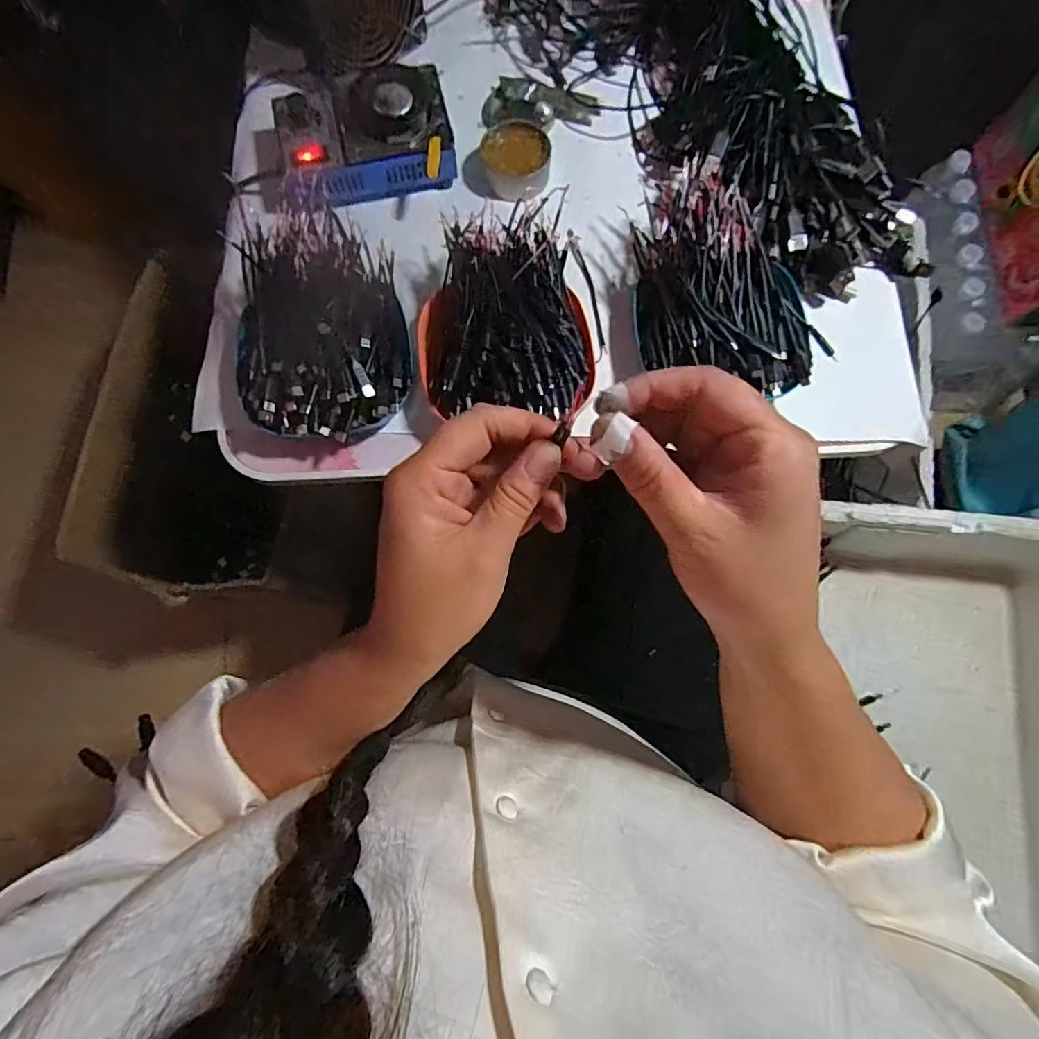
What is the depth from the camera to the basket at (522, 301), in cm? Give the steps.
Edges: (562, 194), (562, 438)
Real span parallel to the image plane ≈ 19.6 cm
Span in the image = 438 - 194 = 244 px
Focal length ≈ 530 px
Depth = focal length · real span / span in the image = 530 · 19.6 / 244 = 42.6 cm
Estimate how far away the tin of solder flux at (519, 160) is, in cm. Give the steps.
Edges: (514, 120), (514, 201)
Real span parallel to the image plane ≈ 7.5 cm
Span in the image = 201 - 120 = 81 px
Depth = focal length · real span / span in the image = 530 · 7.5 / 81 = 49.1 cm
